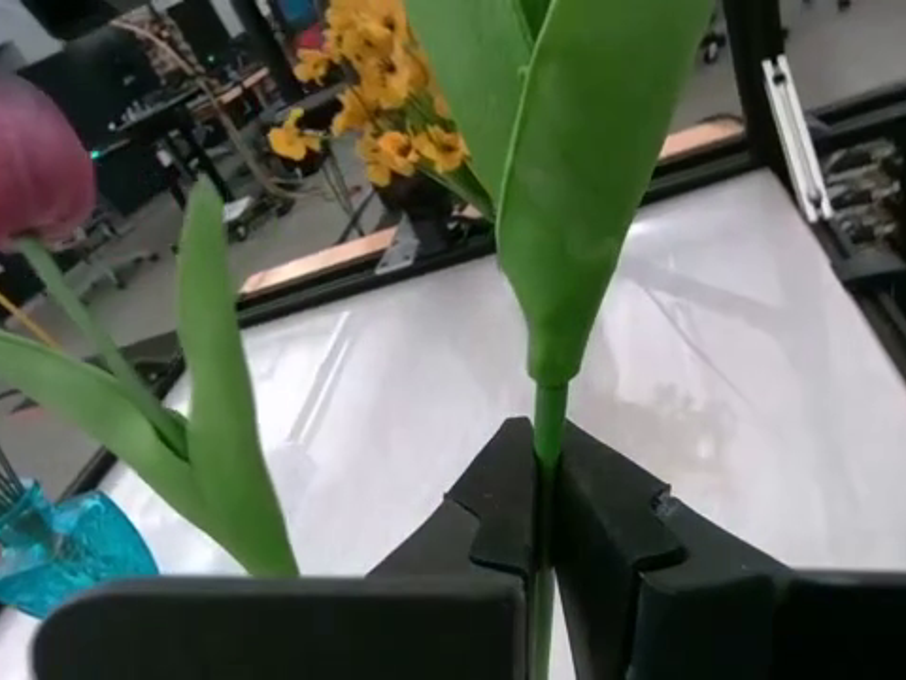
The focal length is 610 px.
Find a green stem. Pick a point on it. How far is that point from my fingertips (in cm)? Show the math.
Where the fingertips would meet: pixel (531, 453), depth ≈ 11.0 cm
Green stem: pixel (31, 246), depth ≈ 14.6 cm
Forward = object depth - fingertip depth = 14.6 - 11.0 = 3.6 cm
Right of the fingertips ≈ -11.7 cm
Down from the fingertips ≈ -4.3 cm
Straight-line distance = sqrt(forward^2 + right^2 + down^2) = sqrt(3.6^2 + (-11.7)^2 + (-4.3)^2) = 13.0 cm
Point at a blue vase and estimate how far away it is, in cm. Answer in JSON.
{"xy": [74, 544], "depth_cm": 42.6}
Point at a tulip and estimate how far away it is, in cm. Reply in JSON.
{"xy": [2, 163], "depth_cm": 13.2}
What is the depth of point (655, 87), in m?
0.076
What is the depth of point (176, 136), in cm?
430.0
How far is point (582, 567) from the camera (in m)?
0.076
